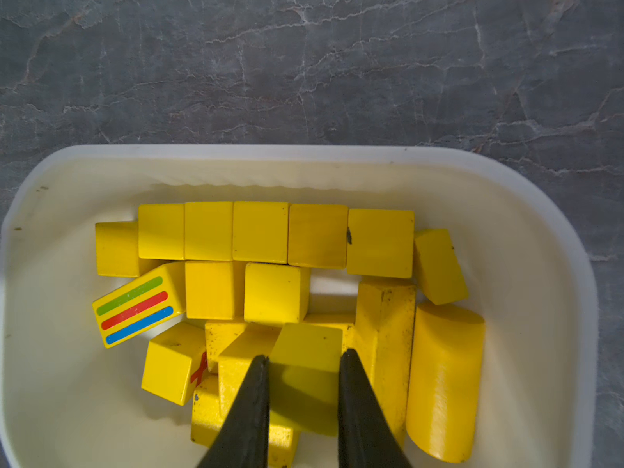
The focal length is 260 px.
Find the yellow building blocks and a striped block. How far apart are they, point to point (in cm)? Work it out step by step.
Yellow building blocks: at (260, 231), depth ≈ 14.1 cm
Striped block: at (137, 310), depth ≈ 15.5 cm
Difference across the image ≈ 8.6 cm
Depth difference = 15.5 − 14.1 = 1.4 cm
Distance = √(difference across the image² + depth difference²) = √(8.6² + 1.4²) = 8.7 cm
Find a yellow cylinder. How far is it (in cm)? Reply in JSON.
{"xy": [445, 381], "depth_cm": 11.9}
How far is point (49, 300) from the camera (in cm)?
15.7
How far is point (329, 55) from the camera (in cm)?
16.5
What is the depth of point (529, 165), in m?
0.140
